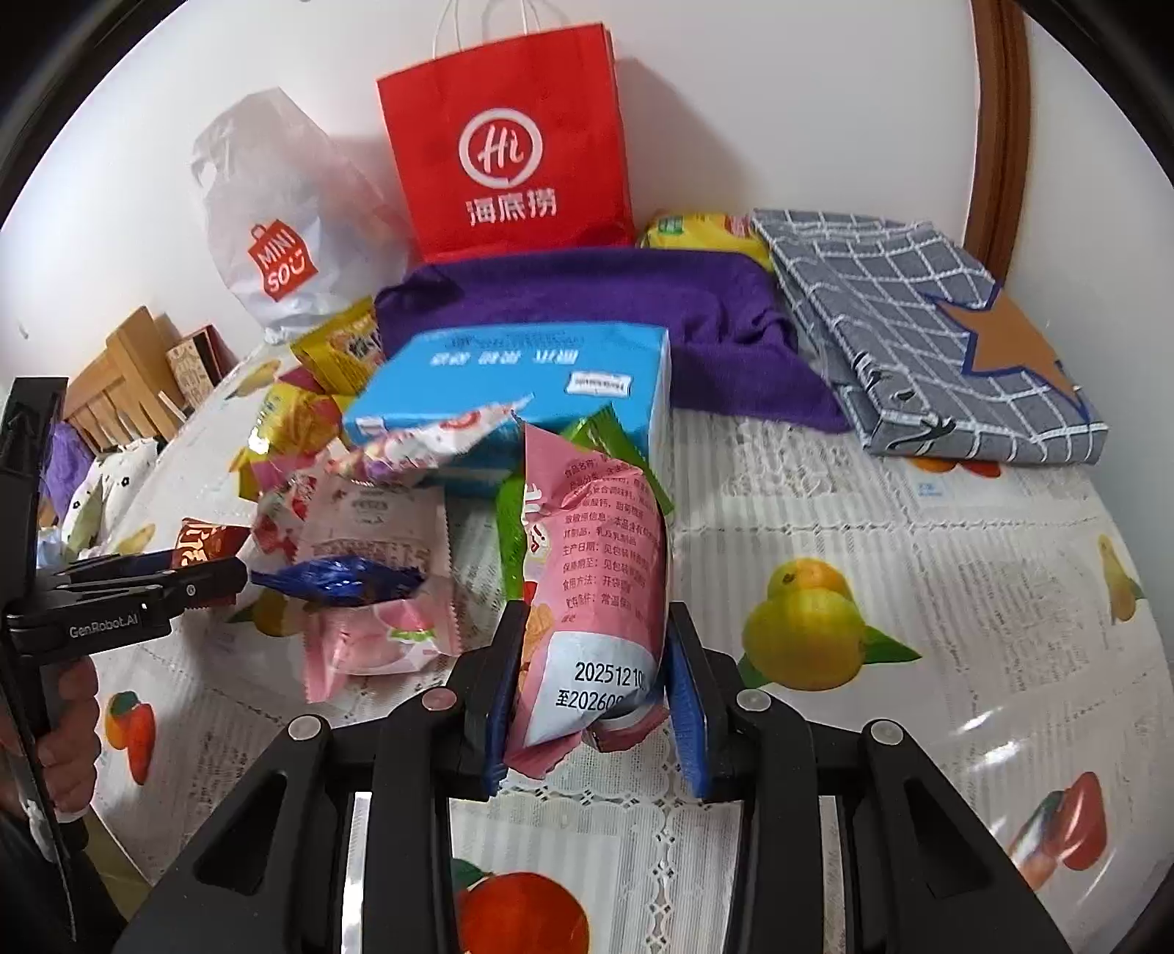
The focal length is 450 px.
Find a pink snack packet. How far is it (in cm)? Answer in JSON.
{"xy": [593, 647], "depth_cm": 8.4}
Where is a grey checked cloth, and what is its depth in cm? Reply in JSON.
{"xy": [862, 282], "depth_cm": 32.4}
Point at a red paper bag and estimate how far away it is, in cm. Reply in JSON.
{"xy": [507, 133], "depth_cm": 31.2}
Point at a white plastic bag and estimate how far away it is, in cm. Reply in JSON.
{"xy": [303, 236], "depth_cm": 34.8}
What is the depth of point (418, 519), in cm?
20.1
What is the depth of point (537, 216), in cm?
37.7
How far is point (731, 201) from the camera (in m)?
0.429
